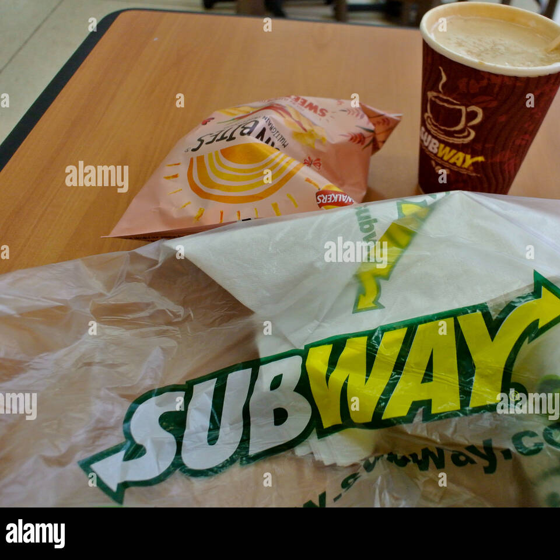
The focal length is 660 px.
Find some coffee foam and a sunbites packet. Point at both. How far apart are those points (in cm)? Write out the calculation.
Coffee foam: at (497, 42), depth ≈ 36.0 cm
Sunbites packet: at (260, 166), depth ≈ 33.8 cm
Gap across the image ≈ 14.5 cm
Depth gap = 36.0 - 33.8 = 2.2 cm
Total distance = √(gap across the image² + depth gap²) = √(14.5² + 2.2²) = 14.7 cm
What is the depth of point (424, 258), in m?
0.306
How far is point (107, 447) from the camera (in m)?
0.287
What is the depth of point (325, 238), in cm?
30.8
